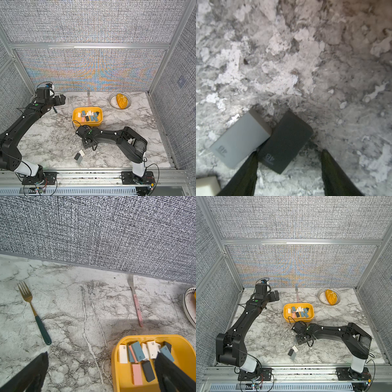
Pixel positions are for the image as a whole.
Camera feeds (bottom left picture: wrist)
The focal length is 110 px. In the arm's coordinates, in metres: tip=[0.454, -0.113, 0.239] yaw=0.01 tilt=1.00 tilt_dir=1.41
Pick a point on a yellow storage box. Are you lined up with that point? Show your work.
Yellow storage box: at (114, 374)
Going straight down, the gripper lands at: (77, 360)
Gap right in the picture ≈ 0.083 m
Gap up in the picture ≈ -0.027 m
Picture right, in the arm's axes = (cos(yaw), sin(yaw)) = (cos(0.01), sin(0.01)) = (1.000, 0.010)
Picture up, in the arm's axes = (-sin(yaw), cos(yaw)) = (-0.010, 1.000)
Move = gap right × picture right + gap up × picture up = 0.083 × (1.000, 0.010) + (-0.027) × (-0.010, 1.000) = (0.083, -0.026) m
Goal = tip + move = (0.454, -0.113) + (0.083, -0.026) = (0.537, -0.139) m
Distance to move = √(0.083² + (-0.026)²) = 0.087 m
Lined up (within 0.02 m)? 0.087 ≥ 0.02, so no
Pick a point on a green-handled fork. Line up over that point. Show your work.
Green-handled fork: at (35, 313)
Going straight down, the gripper lands at: (77, 360)
Gap right in the picture ≈ -0.126 m
Gap up in the picture ≈ 0.109 m
Picture right, in the arm's axes = (cos(yaw), sin(yaw)) = (cos(0.01), sin(0.01)) = (1.000, 0.010)
Picture up, in the arm's axes = (-sin(yaw), cos(yaw)) = (-0.010, 1.000)
Move = gap right × picture right + gap up × picture up = -0.126 × (1.000, 0.010) + 0.109 × (-0.010, 1.000) = (-0.127, 0.108) m
Goal = tip + move = (0.454, -0.113) + (-0.127, 0.108) = (0.327, -0.005) m
Distance to move = √((-0.127)² + 0.108²) = 0.167 m
Already lined up (within 0.02 m)? 0.167 ≥ 0.02, so no
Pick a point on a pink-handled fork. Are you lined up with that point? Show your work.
Pink-handled fork: at (136, 304)
Going straight down, the gripper lands at: (77, 360)
Gap right in the picture ≈ 0.196 m
Gap up in the picture ≈ 0.163 m
Picture right, in the arm's axes = (cos(yaw), sin(yaw)) = (cos(0.01), sin(0.01)) = (1.000, 0.010)
Picture up, in the arm's axes = (-sin(yaw), cos(yaw)) = (-0.010, 1.000)
Move = gap right × picture right + gap up × picture up = 0.196 × (1.000, 0.010) + 0.163 × (-0.010, 1.000) = (0.194, 0.165) m
Goal = tip + move = (0.454, -0.113) + (0.194, 0.165) = (0.648, 0.052) m
Distance to move = √(0.194² + 0.165²) = 0.255 m
Lined up (within 0.02 m)? 0.255 ≥ 0.02, so no
